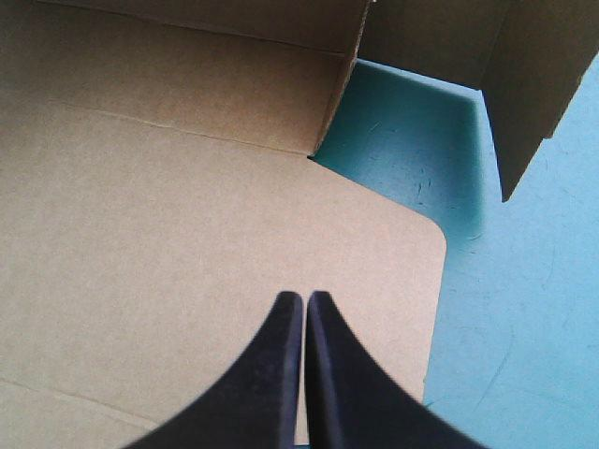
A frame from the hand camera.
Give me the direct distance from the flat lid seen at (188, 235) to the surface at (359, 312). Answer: ~11.6 centimeters
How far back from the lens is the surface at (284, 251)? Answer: 28.6 centimeters, roughly.
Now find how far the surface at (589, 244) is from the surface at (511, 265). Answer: It comes to 5.0 centimeters.
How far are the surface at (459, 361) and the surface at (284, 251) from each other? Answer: Close to 11.6 centimeters.
